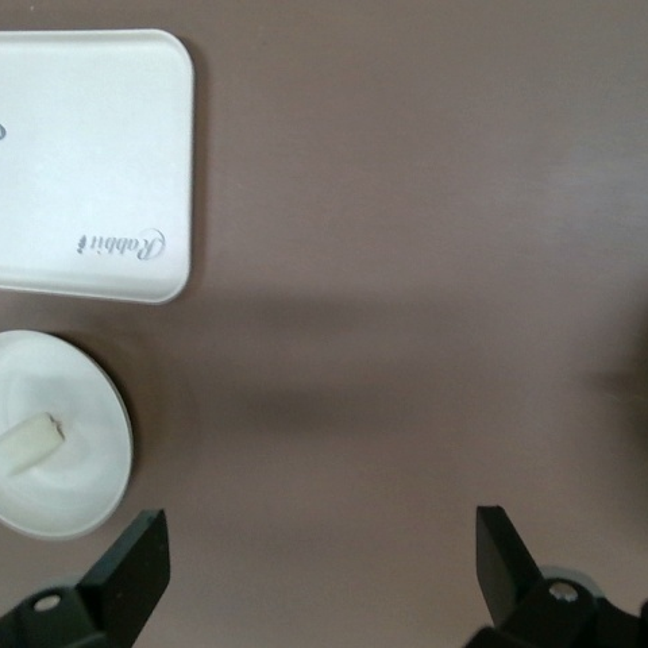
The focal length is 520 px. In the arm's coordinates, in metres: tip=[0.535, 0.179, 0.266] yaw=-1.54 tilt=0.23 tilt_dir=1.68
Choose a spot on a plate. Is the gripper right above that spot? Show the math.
Plate: at (72, 488)
Where the gripper would land: (415, 357)
Offset right in the image ≈ -0.332 m
Offset up in the image ≈ -0.139 m
Image right, in the arm's axes = (cos(yaw), sin(yaw)) = (cos(-1.54), sin(-1.54)) = (0.031, -1.000)
Image up, in the arm's axes = (-sin(yaw), cos(yaw)) = (1.000, 0.031)
Move = offset right · image right + offset up · image up = -0.332 · (0.031, -1.000) + (-0.139) · (1.000, 0.031) = (-0.149, 0.328) m
Target = tip + move = (0.535, 0.179) + (-0.149, 0.328) = (0.386, 0.507) m
Distance to move = √((-0.149)² + 0.328²) = 0.360 m
Lined up (within 0.02 m)? 0.360 ≥ 0.02, so no
